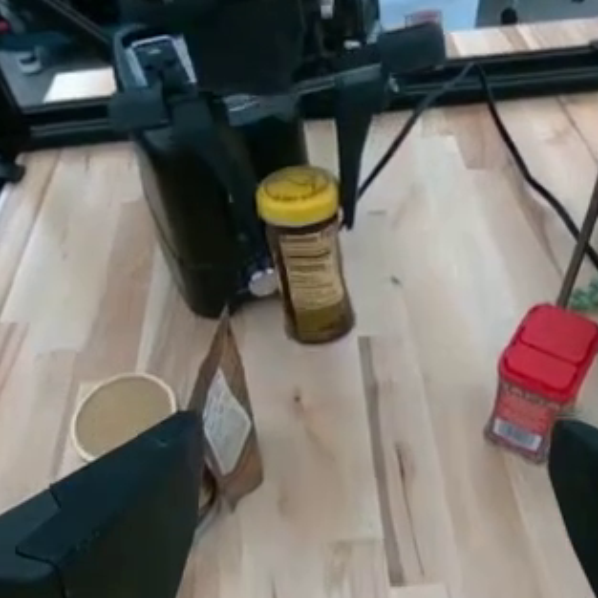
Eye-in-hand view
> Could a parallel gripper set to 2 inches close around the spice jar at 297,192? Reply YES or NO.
YES
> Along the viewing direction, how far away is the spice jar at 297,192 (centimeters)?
34.8 centimeters
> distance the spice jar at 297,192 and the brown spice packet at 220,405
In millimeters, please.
129 millimeters
